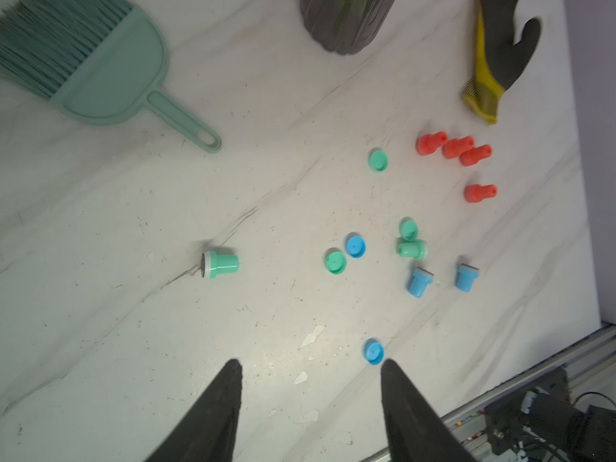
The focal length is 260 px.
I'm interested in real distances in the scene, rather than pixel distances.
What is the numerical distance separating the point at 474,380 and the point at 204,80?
0.54 meters

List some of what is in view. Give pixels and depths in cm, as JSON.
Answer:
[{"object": "blue cap", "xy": [372, 351], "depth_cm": 34.1}]

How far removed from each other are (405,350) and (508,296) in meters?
0.22

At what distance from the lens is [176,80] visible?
0.27 meters

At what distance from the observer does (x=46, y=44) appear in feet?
0.76

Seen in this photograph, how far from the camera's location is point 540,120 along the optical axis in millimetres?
464

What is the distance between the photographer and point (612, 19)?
1.546ft

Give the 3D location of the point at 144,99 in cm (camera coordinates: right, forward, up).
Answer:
(-16.0, 25.8, 12.1)

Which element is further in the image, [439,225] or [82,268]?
[439,225]

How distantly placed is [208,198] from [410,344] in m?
0.32

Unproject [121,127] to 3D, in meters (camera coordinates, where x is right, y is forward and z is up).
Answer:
(-0.182, 0.258, 0.095)

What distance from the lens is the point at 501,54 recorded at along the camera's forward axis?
0.41m

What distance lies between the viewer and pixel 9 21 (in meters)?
0.23

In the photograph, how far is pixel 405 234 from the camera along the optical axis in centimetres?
36.1

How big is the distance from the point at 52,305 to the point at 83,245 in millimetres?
55

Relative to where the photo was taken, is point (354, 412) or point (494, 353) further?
point (494, 353)

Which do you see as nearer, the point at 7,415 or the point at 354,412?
the point at 7,415

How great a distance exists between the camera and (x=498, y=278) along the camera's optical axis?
422 millimetres
